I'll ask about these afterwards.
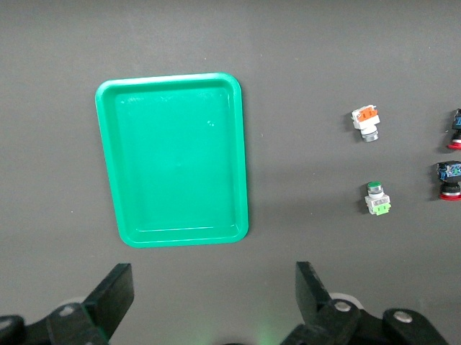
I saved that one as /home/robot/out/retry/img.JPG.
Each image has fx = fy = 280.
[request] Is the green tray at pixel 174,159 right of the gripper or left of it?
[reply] left
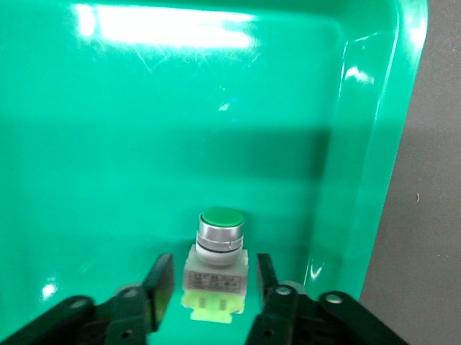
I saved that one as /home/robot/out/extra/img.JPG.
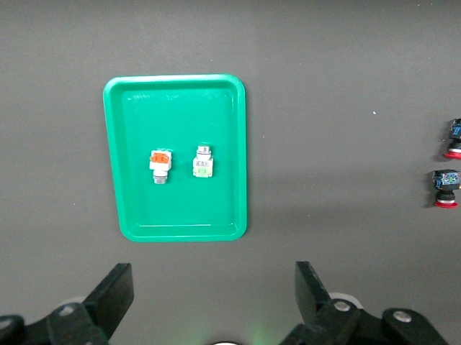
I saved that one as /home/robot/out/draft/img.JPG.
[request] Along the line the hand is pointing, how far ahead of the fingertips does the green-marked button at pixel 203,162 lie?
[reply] 15.1 inches
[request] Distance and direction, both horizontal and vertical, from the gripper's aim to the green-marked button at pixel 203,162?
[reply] left: 1.8 inches, up: 2.1 inches
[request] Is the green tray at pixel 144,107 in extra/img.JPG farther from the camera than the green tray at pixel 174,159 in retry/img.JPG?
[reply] nope
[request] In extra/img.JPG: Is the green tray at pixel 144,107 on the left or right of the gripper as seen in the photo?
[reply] left
